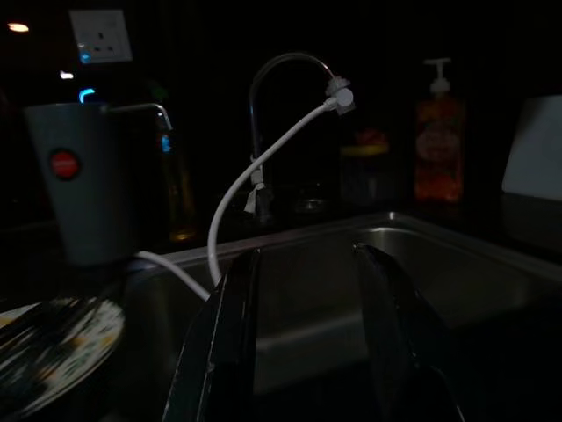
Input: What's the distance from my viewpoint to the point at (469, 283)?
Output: 52.1 centimetres
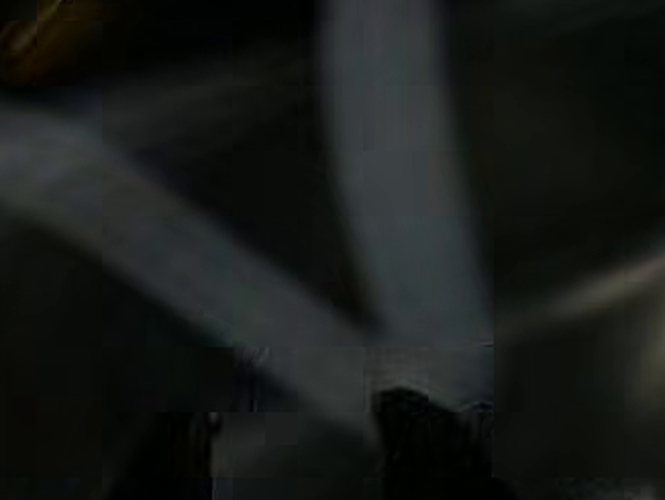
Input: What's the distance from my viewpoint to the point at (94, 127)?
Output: 30.1 centimetres
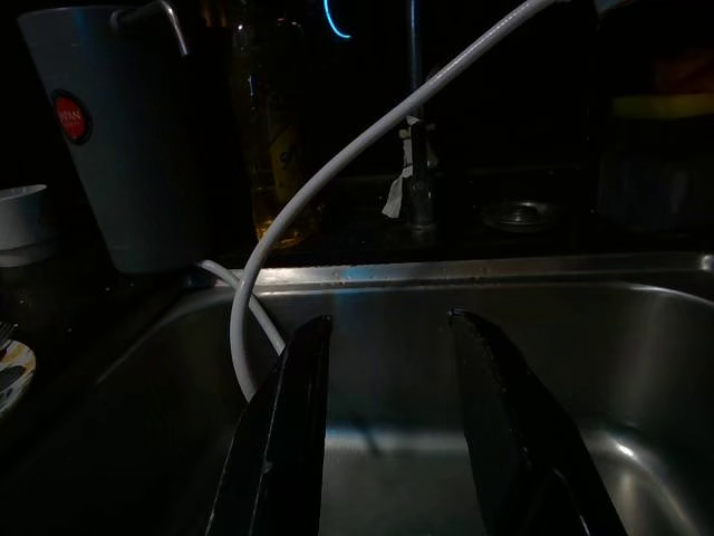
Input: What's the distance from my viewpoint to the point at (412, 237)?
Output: 45.8 centimetres
